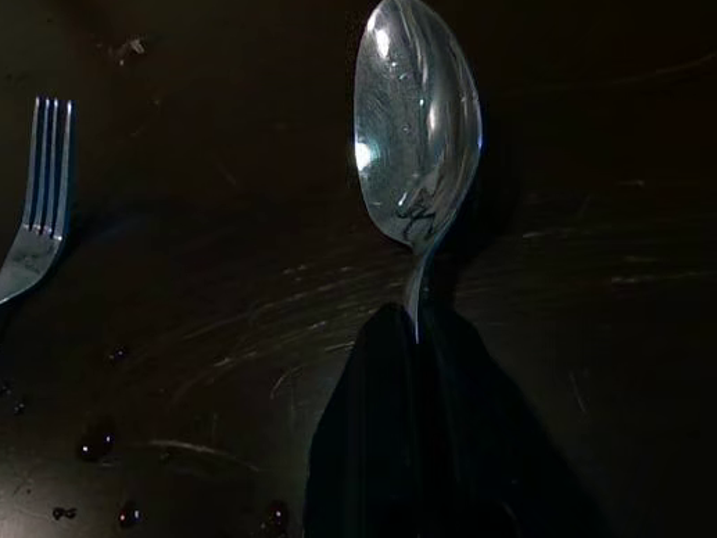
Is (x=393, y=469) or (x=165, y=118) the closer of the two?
(x=393, y=469)

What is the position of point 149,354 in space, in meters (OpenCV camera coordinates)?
(-0.054, 0.022, 0.141)

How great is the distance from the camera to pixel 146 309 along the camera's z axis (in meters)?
0.149

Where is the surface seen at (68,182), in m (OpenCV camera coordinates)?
(-0.091, -0.027, 0.170)

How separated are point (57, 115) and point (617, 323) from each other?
0.575 ft

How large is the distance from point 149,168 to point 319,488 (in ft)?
0.439

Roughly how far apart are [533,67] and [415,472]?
0.110 meters

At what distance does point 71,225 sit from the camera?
0.171 metres

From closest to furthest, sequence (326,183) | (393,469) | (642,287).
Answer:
(393,469), (642,287), (326,183)

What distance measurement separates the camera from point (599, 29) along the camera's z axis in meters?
0.137

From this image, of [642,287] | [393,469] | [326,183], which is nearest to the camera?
[393,469]

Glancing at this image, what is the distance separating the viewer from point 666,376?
10.1 centimetres

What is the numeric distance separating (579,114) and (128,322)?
12.5 centimetres

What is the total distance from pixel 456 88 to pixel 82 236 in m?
0.123

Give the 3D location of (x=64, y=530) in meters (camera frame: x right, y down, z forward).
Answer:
(-0.068, 0.060, 0.128)

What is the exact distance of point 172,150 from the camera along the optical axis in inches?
6.87

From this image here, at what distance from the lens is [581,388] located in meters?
0.105

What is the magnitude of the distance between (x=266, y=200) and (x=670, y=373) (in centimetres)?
10.3

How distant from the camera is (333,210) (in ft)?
0.473

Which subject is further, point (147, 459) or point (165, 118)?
point (165, 118)

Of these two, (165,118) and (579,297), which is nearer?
(579,297)

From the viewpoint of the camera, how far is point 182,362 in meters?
0.137

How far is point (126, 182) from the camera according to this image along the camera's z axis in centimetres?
17.4
